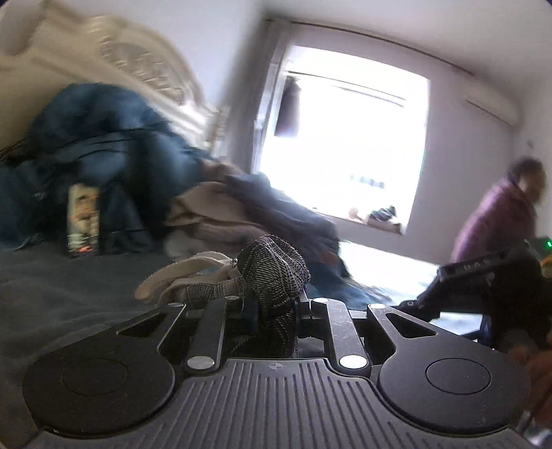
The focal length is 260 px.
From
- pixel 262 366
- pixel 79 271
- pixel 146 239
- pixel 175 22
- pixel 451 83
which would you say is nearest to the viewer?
pixel 262 366

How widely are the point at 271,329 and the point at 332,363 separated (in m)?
0.058

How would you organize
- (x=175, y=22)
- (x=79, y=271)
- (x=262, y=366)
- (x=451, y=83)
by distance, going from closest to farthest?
(x=262, y=366)
(x=79, y=271)
(x=175, y=22)
(x=451, y=83)

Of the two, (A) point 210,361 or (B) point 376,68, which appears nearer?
(A) point 210,361

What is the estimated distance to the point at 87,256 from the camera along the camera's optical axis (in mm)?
407

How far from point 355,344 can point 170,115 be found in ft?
4.769

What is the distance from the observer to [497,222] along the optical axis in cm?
78.9

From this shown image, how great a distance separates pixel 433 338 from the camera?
0.065 meters

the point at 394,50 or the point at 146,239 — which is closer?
the point at 146,239

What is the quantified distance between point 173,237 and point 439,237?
2.290m

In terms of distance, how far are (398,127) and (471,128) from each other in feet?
2.720

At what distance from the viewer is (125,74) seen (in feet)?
2.689

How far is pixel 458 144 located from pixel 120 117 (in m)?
2.643

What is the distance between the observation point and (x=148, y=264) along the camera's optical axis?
1.573 ft

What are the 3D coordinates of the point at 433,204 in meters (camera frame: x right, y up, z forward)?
(1.437, 0.205, 2.078)

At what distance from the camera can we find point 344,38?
2082mm

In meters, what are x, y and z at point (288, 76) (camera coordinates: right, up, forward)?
(0.122, 1.580, 2.413)

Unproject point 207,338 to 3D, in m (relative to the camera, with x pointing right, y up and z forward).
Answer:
(-0.022, -0.034, 0.073)

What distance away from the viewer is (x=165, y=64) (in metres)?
1.038

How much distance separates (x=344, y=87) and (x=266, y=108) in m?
0.964

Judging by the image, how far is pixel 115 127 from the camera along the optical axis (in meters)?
0.613

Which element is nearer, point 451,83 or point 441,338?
point 441,338

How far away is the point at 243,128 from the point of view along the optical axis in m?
2.160
